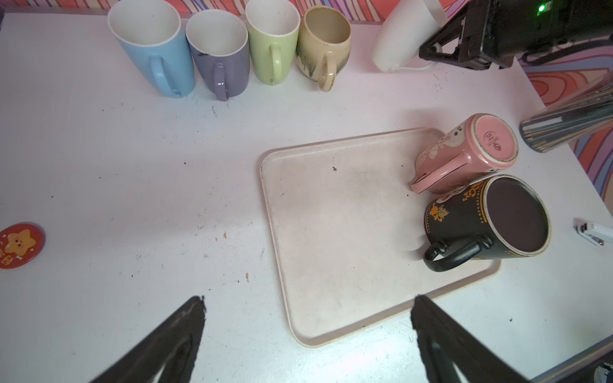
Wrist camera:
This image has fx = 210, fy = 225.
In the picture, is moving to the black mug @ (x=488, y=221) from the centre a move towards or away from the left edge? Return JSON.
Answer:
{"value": "away from"}
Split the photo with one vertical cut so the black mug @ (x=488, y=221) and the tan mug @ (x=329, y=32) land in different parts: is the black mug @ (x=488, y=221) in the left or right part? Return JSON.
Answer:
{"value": "right"}
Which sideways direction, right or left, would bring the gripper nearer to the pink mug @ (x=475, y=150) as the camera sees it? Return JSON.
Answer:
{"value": "right"}
